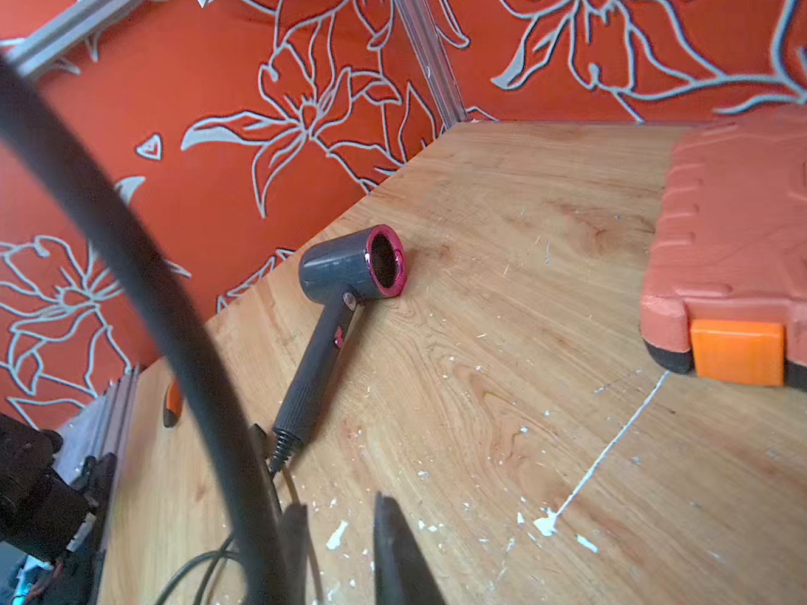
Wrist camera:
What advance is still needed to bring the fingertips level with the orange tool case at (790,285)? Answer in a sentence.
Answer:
Along the gripper's pointing direction, the orange tool case at (790,285) lies ahead of the fingertips by 116 millimetres.
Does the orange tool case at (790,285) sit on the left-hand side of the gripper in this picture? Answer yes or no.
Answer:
No.
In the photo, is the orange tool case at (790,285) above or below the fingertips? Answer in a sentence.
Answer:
The orange tool case at (790,285) appears above the fingertips in the photo.
